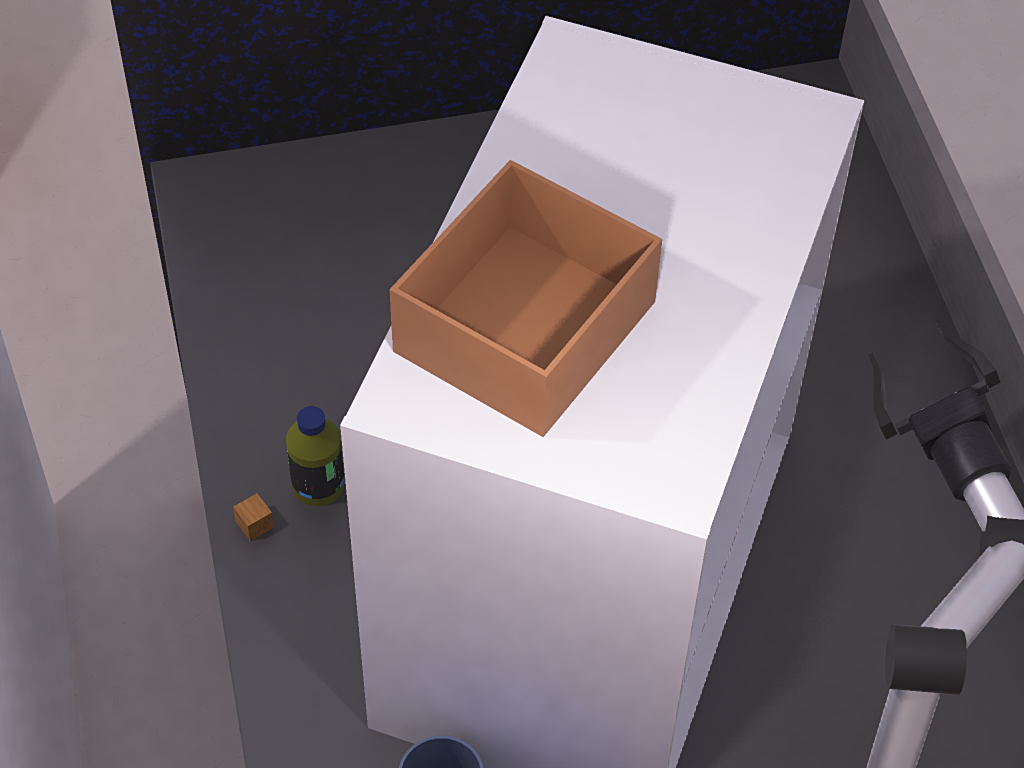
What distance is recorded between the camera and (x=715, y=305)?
1.781 meters

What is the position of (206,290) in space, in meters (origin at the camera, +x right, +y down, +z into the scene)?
(-0.368, -0.112, 2.484)

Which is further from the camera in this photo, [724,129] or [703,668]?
[703,668]

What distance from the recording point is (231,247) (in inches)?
99.38

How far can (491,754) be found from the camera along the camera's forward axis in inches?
82.41

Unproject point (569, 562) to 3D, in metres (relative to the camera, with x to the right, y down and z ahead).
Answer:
(0.049, 0.151, 1.744)

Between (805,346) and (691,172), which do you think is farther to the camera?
(805,346)

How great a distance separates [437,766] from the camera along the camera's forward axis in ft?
6.916

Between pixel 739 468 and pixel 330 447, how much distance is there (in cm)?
47.6

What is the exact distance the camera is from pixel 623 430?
1703 millimetres

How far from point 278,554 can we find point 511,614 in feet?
1.614

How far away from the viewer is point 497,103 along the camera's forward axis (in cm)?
265.6

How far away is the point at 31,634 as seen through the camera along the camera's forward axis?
257.6cm

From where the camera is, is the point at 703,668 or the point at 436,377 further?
the point at 703,668

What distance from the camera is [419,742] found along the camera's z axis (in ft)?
6.738

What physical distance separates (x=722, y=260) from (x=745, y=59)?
94.4 cm

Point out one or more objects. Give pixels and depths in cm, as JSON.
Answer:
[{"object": "bin", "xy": [525, 296], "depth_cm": 178.0}, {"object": "cube", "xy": [253, 517], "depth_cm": 226.1}]

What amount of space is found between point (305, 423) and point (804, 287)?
549mm
